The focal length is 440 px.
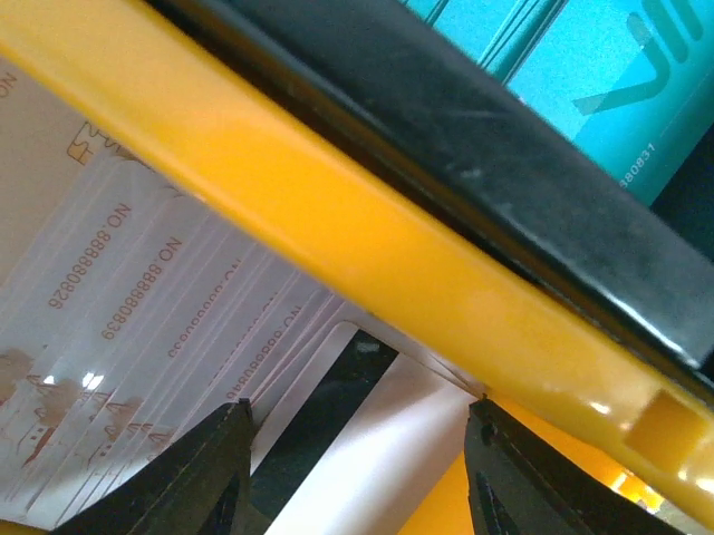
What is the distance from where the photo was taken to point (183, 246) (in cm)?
9.0

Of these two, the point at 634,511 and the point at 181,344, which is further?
the point at 181,344

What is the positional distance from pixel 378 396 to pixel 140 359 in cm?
5.5

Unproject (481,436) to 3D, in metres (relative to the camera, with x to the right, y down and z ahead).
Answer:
(0.025, 0.033, 0.088)

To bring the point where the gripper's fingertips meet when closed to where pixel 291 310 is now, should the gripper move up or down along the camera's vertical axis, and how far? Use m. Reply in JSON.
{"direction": "up", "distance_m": 0.026}

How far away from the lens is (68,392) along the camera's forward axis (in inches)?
3.60

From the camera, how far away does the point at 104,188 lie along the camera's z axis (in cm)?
8.4

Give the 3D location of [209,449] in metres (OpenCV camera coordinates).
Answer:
(-0.025, 0.030, 0.073)

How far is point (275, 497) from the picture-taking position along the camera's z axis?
108 mm

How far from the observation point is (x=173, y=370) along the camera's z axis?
9.5 cm

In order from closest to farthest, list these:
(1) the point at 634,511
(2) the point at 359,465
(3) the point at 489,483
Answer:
(1) the point at 634,511 → (3) the point at 489,483 → (2) the point at 359,465

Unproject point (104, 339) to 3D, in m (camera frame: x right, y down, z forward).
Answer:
(-0.052, 0.014, 0.090)

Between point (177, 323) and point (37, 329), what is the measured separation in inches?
1.05

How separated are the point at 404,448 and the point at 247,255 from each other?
63 millimetres

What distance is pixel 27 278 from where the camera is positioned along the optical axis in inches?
3.30

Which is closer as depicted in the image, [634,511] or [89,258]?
[634,511]

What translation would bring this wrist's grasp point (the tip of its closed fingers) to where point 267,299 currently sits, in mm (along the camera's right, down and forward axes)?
(-20, -28, 1)

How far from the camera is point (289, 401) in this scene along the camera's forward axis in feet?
0.34

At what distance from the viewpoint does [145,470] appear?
0.06m

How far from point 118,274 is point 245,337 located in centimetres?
2.9

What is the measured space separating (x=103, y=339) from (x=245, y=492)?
45 mm

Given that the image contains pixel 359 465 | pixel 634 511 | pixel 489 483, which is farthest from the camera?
pixel 359 465

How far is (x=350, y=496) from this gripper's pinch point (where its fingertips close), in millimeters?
30

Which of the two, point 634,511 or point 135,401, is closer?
point 634,511

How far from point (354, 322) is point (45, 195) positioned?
0.218ft

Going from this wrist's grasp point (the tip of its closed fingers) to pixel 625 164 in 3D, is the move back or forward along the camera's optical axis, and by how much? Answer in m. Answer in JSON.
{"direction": "forward", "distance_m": 0.023}

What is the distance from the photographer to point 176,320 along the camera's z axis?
0.09 meters
